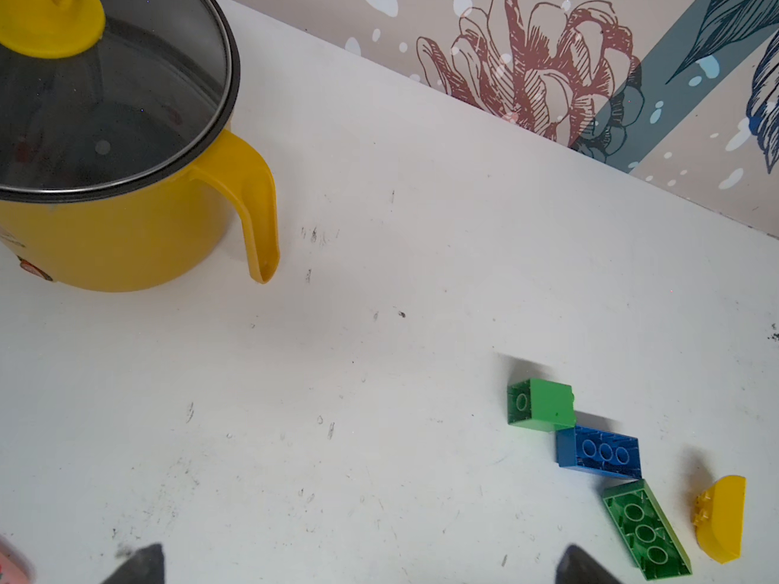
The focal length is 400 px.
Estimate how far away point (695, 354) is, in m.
0.414
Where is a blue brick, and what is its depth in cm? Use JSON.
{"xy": [594, 452], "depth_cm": 32.3}
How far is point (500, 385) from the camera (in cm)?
34.3
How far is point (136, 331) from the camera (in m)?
0.280
